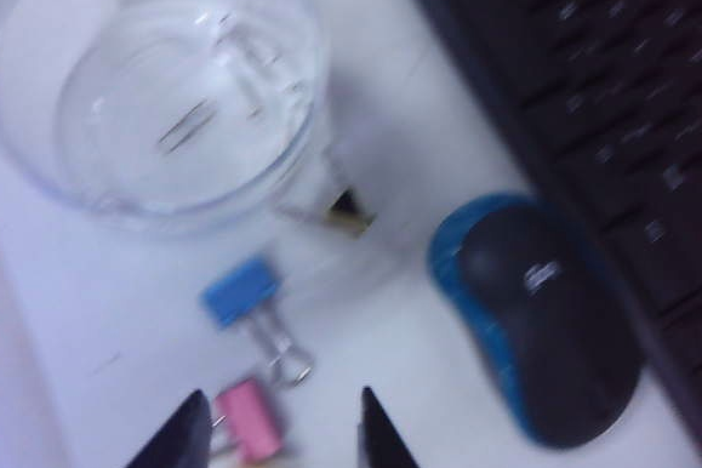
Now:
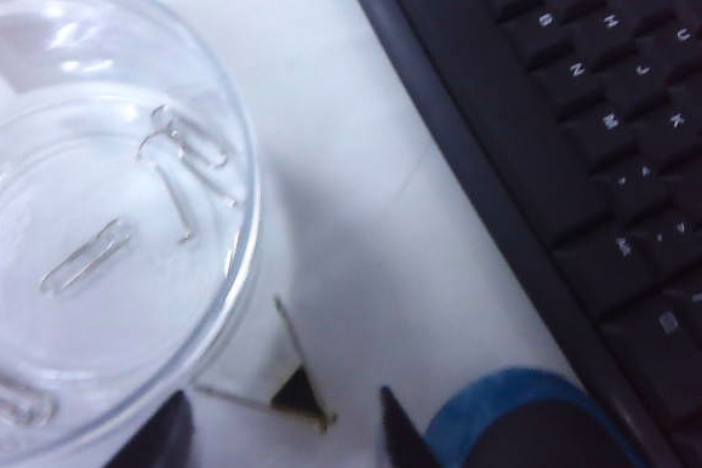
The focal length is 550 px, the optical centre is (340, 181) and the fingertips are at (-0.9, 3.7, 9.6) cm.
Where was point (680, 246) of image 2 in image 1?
[615, 102]
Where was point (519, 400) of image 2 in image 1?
[494, 208]
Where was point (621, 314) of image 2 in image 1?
[571, 152]
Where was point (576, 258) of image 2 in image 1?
[537, 113]
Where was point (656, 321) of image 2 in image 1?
[595, 155]
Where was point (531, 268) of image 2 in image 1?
[507, 124]
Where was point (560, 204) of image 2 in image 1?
[527, 76]
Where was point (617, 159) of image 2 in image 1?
[569, 41]
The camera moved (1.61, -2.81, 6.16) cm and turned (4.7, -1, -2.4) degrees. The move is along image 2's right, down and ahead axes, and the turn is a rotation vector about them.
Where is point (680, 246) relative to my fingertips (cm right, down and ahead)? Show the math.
Match in image 1: (615, 102)
Lens distortion: small
With the camera's turn undone = (615, 102) rotated by (-4.7, 1, 2.4) degrees = (627, 159)
Shift in y = 159 - 246 = -87 px
Pixels from centre = 159 - 181 = -22 px
Depth = (focal length · move down - pixels from centre · move ahead) / shift = (550 · (-2.81) - (-22) · 6.16) / (-87) = (-1545.5 - (-135.52)) / (-87) = -1409.98 / (-87) = 16.2 cm
Right of the camera = (x - centre x) · depth / focal length = (680 - 340) · 16.2 / 550 = 10.0 cm
Down from the camera = (y - centre y) · depth / focal length = (246 - 181) · 16.2 / 550 = 1.9 cm
From the fingertips = (right, down, depth) - fingertips = (10.0, 1.9, 16.2) - (-0.9, 3.7, 9.6) = (10.9, -1.8, 6.6) cm
Between the fingers? no
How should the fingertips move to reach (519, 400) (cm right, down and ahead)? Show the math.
Match in image 1: (494, 208)
Lens distortion: small
With the camera's turn undone = (494, 208) rotated by (-4.7, 1, 2.4) degrees = (503, 260)
Shift in y = 260 - 400 = -140 px
Pixels from centre = 260 - 181 = 79 px
Depth = (focal length · move down - pixels from centre · move ahead) / shift = (550 · (-2.81) - 79 · 6.16) / (-140) = (-1545.5 - 486.64) / (-140) = -2032.14 / (-140) = 14.5 cm
Right of the camera = (x - centre x) · depth / focal length = (519 - 340) · 14.5 / 550 = 4.7 cm
Down from the camera = (y - centre y) · depth / focal length = (400 - 181) · 14.5 / 550 = 5.8 cm
From the fingertips = (right, down, depth) - fingertips = (4.7, 5.8, 14.5) - (-0.9, 3.7, 9.6) = (5.6, 2.1, 4.9) cm
Between the fingers? no
